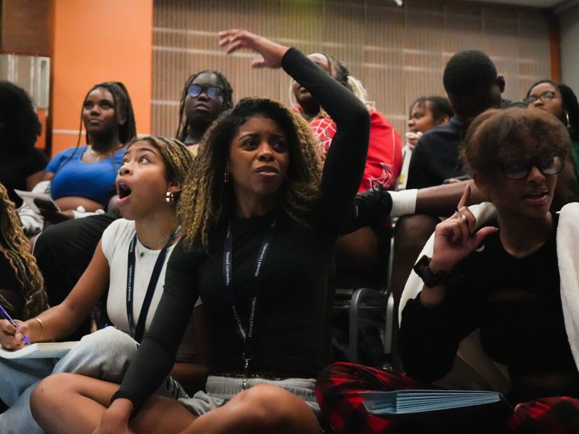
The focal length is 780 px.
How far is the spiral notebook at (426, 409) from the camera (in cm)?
153.5
